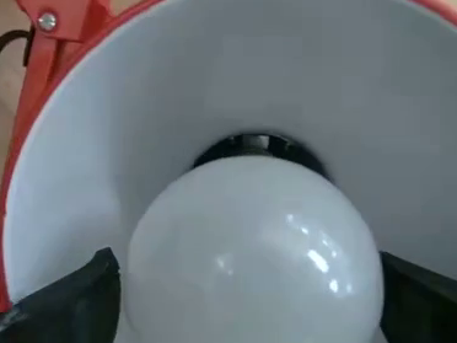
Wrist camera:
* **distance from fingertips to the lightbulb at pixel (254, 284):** 0.027 metres
